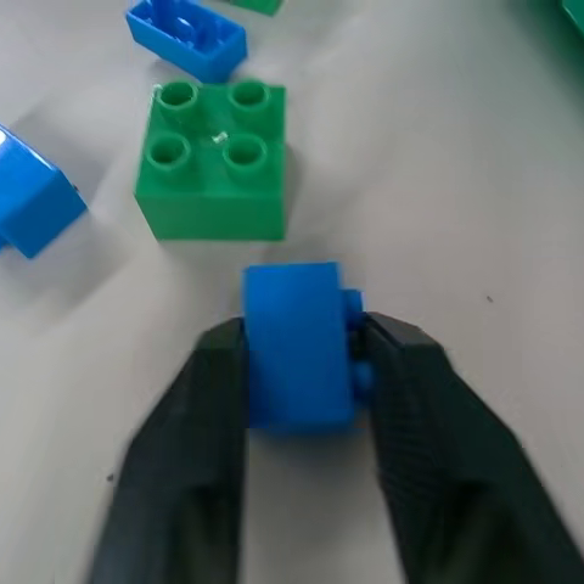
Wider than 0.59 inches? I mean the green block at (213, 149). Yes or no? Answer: yes
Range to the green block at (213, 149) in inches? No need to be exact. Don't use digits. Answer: four inches
